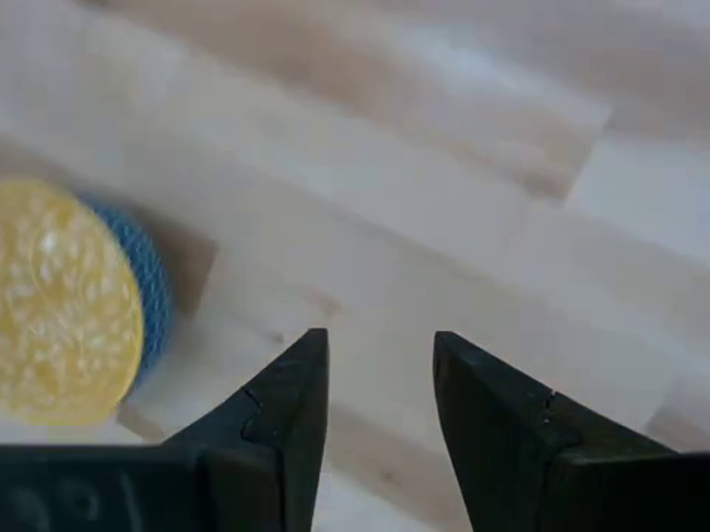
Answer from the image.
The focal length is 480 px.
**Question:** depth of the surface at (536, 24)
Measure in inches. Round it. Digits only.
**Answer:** 8

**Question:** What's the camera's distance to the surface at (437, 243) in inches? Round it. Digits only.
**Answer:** 9

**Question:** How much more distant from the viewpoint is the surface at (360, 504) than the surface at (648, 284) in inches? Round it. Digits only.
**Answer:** 2

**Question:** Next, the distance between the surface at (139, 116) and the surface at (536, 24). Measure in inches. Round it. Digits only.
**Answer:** 8

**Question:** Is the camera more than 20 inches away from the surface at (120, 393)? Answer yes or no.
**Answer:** no

